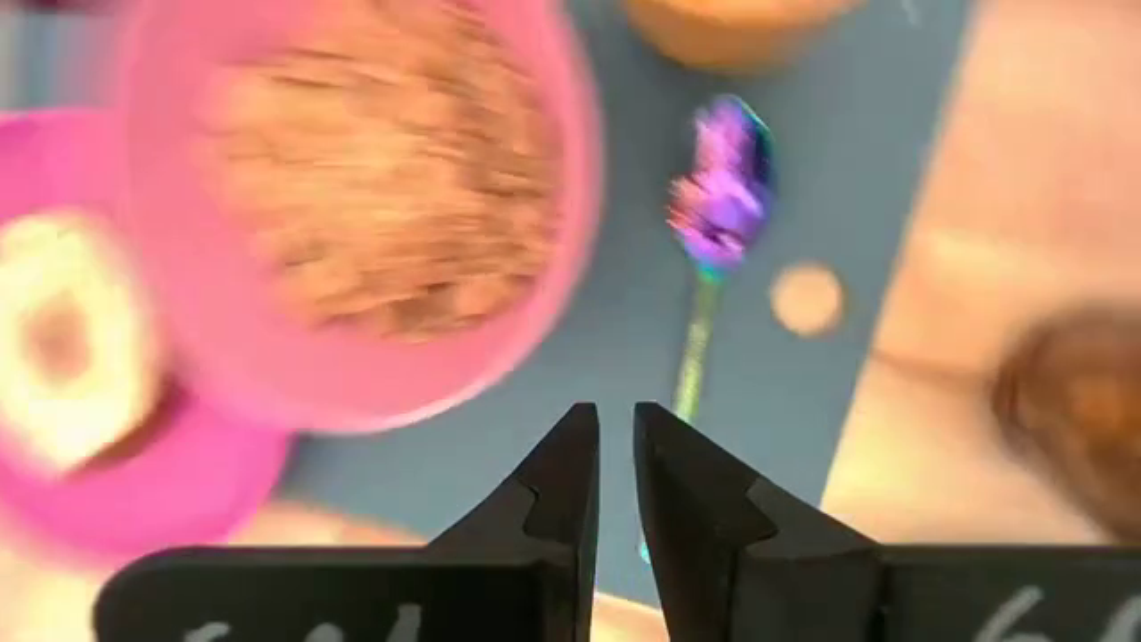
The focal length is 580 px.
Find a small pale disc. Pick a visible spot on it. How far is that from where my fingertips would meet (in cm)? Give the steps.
Where the fingertips would meet: at (622, 425), depth ≈ 10.9 cm
Small pale disc: at (806, 293), depth ≈ 19.8 cm
Forward = object depth − fingertip depth = 19.8 − 10.9 = 8.9 cm
Right of the fingertips ≈ 7.2 cm
Down from the fingertips ≈ -3.0 cm
Distance = √(forward² + right² + down²) = √(8.9² + 7.2² + (-3.0)²) = 11.8 cm
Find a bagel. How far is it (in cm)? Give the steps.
Location: (81, 355)
Edge pixels: (81, 213), (81, 466)
Span in the image = 466 − 213 = 253 px
Actual span ≈ 9.8 cm
Distance = focal length × actual span / span in the image = 580 × 9.8 / 253 = 22.5 cm
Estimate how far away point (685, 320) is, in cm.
20.7
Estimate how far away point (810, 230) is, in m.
0.194
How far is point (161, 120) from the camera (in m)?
0.181
